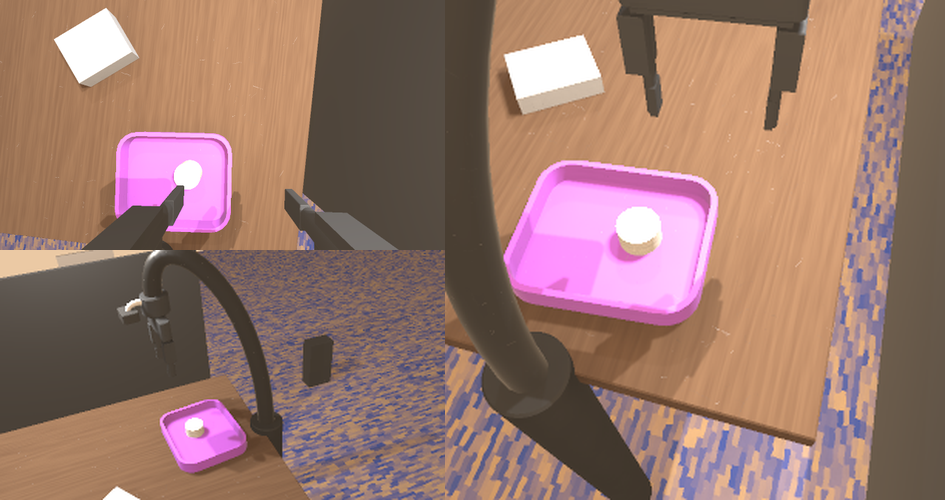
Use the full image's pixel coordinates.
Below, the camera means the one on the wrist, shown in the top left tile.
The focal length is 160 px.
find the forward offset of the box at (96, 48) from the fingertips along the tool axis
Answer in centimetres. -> 15.5 cm.
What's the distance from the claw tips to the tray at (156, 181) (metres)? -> 0.242 m.
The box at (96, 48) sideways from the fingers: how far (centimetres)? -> Left: 26.2 cm.
